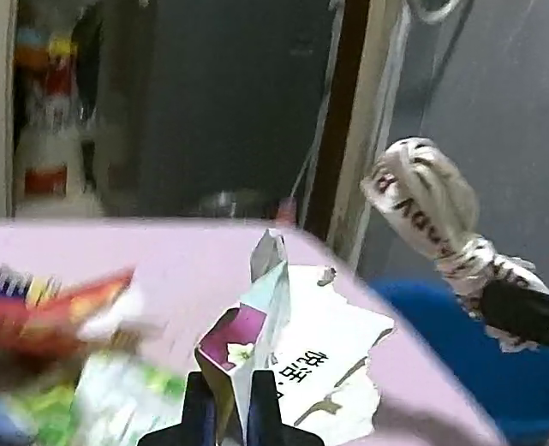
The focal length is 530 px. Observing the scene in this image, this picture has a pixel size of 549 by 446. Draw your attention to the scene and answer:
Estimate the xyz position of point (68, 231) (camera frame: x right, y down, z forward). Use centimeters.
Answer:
(-16.7, 0.6, 40.4)

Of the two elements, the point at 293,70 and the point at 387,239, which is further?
the point at 293,70

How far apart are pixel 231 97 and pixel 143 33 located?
27.4 cm

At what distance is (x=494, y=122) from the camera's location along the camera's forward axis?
0.924 meters

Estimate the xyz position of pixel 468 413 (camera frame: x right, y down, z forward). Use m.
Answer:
(0.113, 0.107, 0.271)

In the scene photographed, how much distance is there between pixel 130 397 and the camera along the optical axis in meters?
0.214

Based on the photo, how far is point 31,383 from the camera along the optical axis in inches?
8.79

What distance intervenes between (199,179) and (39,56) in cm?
71.4

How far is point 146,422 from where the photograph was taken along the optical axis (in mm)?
212

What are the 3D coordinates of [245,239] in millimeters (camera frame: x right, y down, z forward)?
(-25, 14, 450)

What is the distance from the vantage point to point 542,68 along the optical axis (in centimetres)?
81.4

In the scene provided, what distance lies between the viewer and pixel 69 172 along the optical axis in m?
1.698

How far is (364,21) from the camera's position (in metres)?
1.025

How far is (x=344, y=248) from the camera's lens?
1182 mm

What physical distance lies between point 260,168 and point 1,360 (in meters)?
1.212

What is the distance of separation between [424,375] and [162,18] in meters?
1.060

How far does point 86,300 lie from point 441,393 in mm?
206

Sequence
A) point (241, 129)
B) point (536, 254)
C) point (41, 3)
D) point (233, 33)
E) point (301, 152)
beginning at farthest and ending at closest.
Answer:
point (41, 3), point (301, 152), point (241, 129), point (233, 33), point (536, 254)

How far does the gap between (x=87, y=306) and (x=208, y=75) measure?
1098mm

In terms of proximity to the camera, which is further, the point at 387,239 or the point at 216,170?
the point at 216,170

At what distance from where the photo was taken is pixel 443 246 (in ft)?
0.684

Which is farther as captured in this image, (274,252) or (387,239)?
(387,239)

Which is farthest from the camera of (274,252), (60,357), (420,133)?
(420,133)
